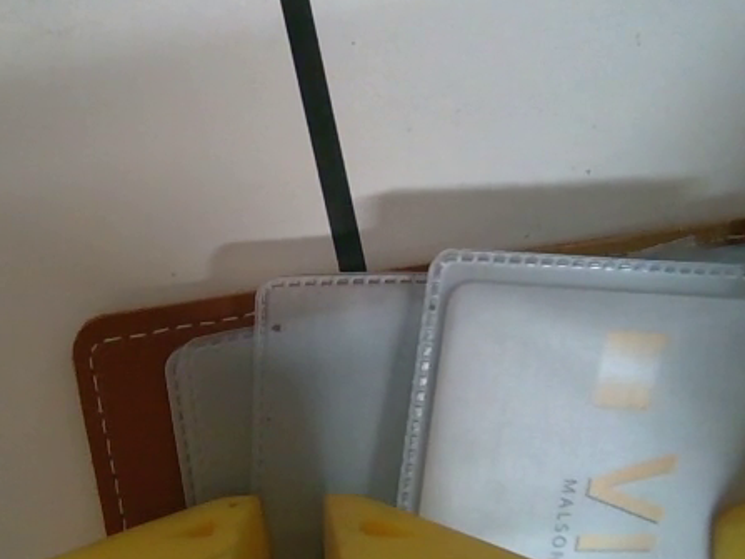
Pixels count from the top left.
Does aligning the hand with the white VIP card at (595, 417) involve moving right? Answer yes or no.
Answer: Yes
